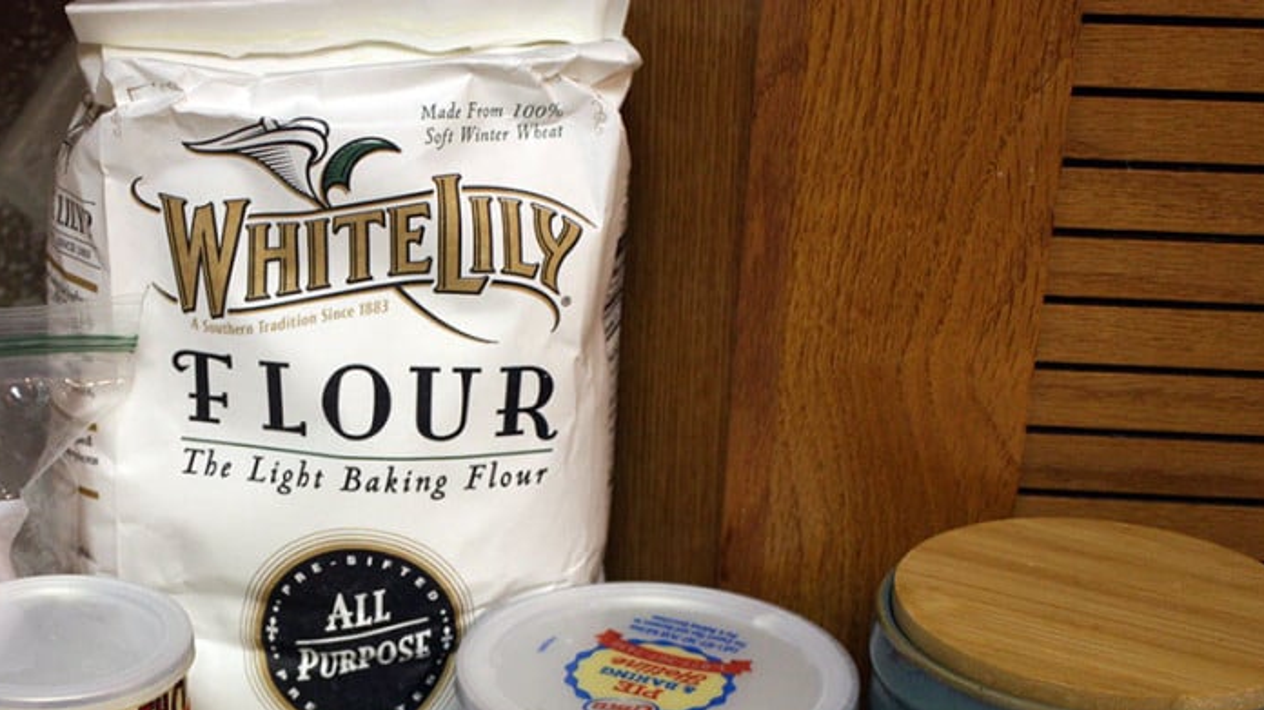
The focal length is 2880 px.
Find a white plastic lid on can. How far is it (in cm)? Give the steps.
Position in the image: (658, 683)
Edges: (456, 672), (854, 698)
Size in the image = sqrt((854 - 456)**2 + (698 - 672)**2) = 399 px
Physical size ~ 10.2 cm
Depth = focal length * physical size / size in the image = 2880 * 10.2 / 399 = 73.6 cm
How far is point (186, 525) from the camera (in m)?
0.77
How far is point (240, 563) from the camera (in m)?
0.77
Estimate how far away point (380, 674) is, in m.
0.78
